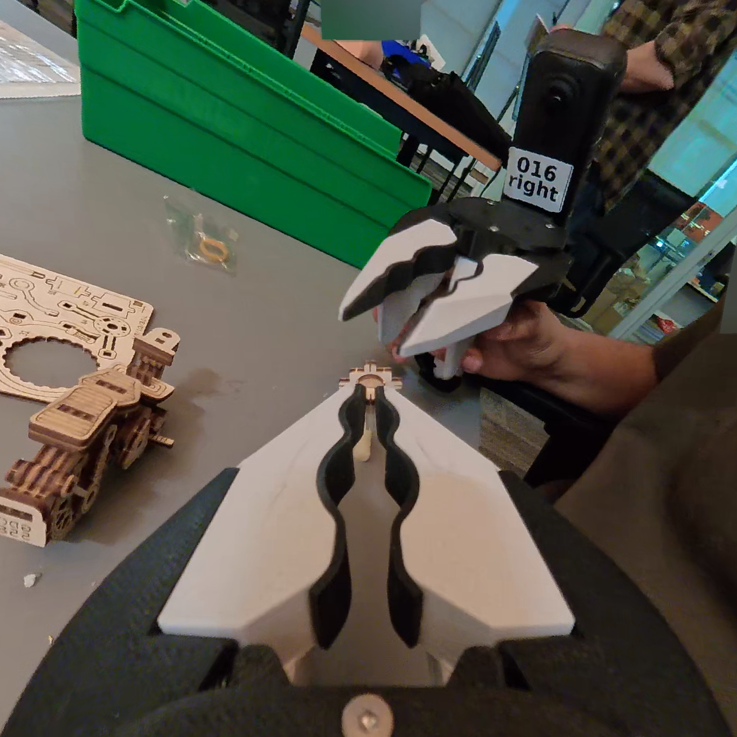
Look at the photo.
Which of the point at (x=368, y=490) and the bench located at (x=278, y=312) is the camera farther from?
=> bench located at (x=278, y=312)
For the log: distance between the point at (x=298, y=148) and the bench located at (x=278, y=312) (mm)? Number only.
=> 152
Along the viewing direction, how far away is the point at (x=36, y=598) (mm)? Number only.
=> 128
Which is farther from the spot the photo was taken from, the point at (x=426, y=126) or the point at (x=132, y=481)?
=> point at (x=426, y=126)
Identify whichever of the point at (x=298, y=148) and the point at (x=457, y=419) lies farther from the camera.
=> point at (x=298, y=148)
